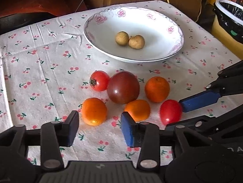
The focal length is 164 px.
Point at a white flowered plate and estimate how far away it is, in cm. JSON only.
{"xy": [163, 22], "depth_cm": 31.3}
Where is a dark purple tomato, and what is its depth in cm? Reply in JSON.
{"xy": [123, 87], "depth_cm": 19.2}
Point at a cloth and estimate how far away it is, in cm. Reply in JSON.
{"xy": [10, 78], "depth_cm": 24.2}
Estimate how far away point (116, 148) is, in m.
0.17
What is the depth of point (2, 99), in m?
0.21
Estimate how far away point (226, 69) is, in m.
0.15
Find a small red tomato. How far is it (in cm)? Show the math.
Location: (99, 80)
Edge pixels: (96, 91), (102, 71)
Span in pixels = √((102 − 96)² + (91 − 71)²) = 21 px
Physical span ≈ 2.8 cm
Depth = focal length × physical span / span in pixels = 164 × 2.8 / 21 = 21.9 cm
